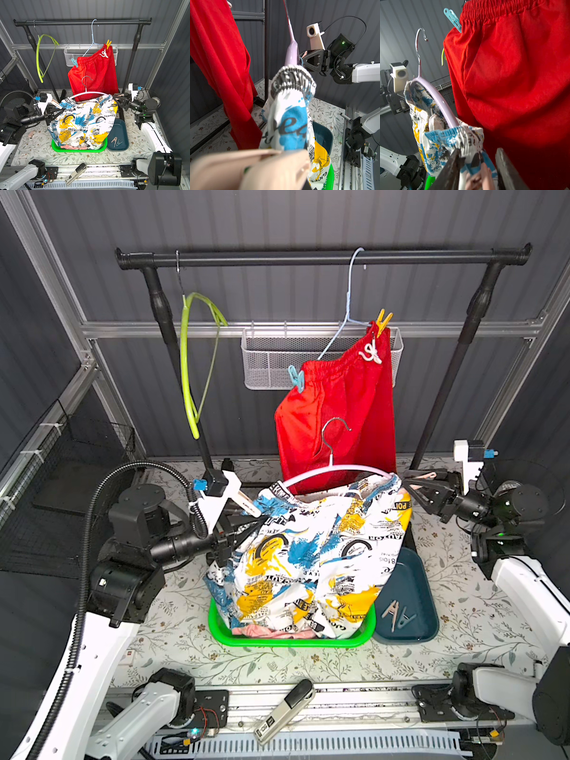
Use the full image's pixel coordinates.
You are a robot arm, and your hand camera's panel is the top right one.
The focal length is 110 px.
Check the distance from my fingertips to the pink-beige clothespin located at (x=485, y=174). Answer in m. 0.019 m
